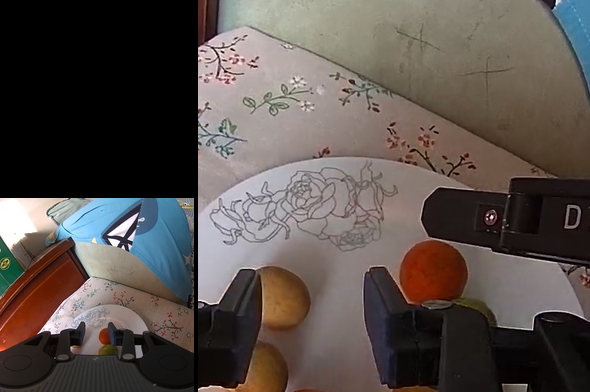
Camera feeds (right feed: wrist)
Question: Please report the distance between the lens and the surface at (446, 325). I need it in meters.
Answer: ~0.101 meters

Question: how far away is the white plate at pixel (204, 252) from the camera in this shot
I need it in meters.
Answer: ~0.242 meters

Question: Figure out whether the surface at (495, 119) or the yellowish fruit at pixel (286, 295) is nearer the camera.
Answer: The yellowish fruit at pixel (286, 295)

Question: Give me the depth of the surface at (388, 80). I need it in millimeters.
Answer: ~362 millimeters

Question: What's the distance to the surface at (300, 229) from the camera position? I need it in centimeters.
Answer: ~27.2 centimeters

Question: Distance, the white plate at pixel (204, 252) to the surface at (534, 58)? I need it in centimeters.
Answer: ~21.1 centimeters

